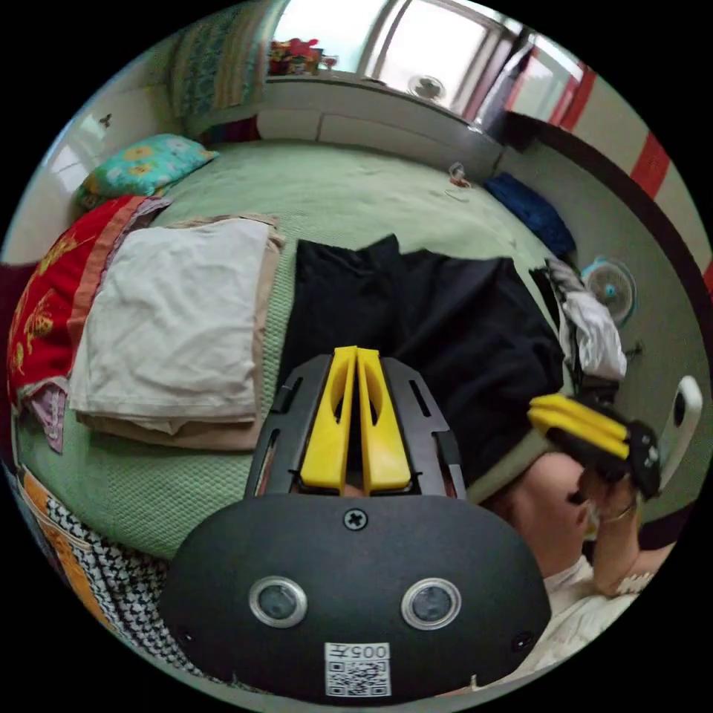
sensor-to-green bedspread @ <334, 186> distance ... 47.9 cm
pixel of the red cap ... can't see any red cap
